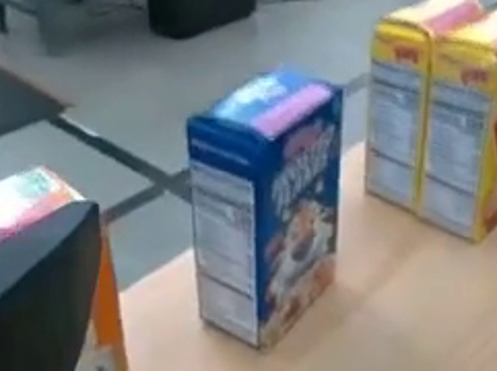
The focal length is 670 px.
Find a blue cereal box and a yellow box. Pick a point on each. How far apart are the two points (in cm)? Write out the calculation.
Blue cereal box: at (262, 141), depth ≈ 28.1 cm
Yellow box: at (491, 58), depth ≈ 35.6 cm
Difference across the image ≈ 13.0 cm
Depth difference = 35.6 - 28.1 = 7.5 cm
Total distance = sqrt(difference across the image^2 + depth difference^2) = sqrt(13.0^2 + 7.5^2) = 15.0 cm
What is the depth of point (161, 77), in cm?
315.7
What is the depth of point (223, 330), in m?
0.346
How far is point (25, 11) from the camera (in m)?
3.726
